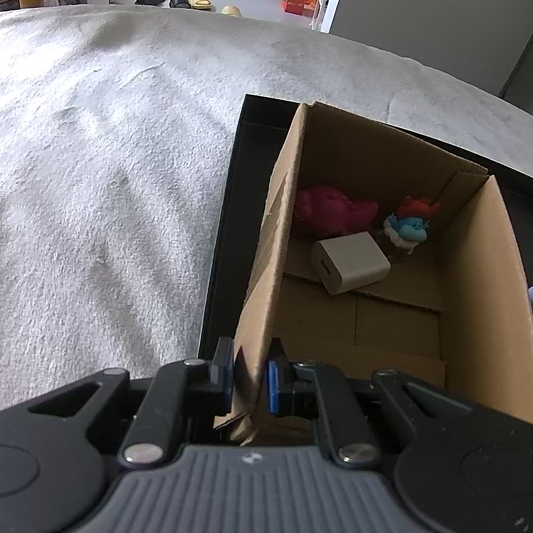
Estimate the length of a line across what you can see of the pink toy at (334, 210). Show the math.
Physical size: about 3.5 cm
Endpoints: (328, 237), (339, 191)
Size in the image = sqrt((339 - 328)^2 + (237 - 191)^2) = 47 px
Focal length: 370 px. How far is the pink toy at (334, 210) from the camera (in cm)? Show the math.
Distance from the camera = focal length * physical size / size in the image = 370 * 3.5 / 47 = 27.6 cm
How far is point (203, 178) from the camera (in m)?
0.323
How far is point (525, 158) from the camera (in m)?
0.483
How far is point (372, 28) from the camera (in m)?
1.355
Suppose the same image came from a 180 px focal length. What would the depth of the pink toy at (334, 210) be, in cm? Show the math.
Distance from the camera = focal length * physical size / size in the image = 180 * 3.5 / 47 = 13.4 cm
